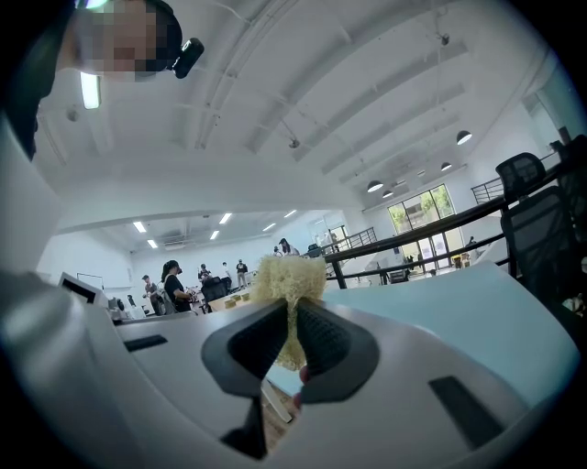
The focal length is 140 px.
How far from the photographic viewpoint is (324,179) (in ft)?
17.24

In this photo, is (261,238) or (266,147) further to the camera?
(261,238)

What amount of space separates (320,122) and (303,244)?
4584 millimetres

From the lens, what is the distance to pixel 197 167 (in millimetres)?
2106

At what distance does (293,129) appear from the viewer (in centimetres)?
298.1

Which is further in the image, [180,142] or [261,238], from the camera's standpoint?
[261,238]

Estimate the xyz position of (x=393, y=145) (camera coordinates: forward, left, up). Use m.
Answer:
(4.112, -3.858, 3.143)

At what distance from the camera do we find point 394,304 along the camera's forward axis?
52.1cm

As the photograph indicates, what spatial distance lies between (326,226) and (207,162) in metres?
4.98

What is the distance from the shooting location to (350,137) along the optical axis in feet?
12.27

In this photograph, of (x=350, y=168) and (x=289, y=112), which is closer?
(x=289, y=112)

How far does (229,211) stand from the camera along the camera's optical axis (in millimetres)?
2390

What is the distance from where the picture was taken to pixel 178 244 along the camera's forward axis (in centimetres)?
439.4

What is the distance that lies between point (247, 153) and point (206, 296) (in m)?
3.25

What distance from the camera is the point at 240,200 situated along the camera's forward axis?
8.305 feet

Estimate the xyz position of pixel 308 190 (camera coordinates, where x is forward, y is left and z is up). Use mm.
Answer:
(4304, -498, 1144)

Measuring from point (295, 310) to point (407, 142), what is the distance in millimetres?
6766
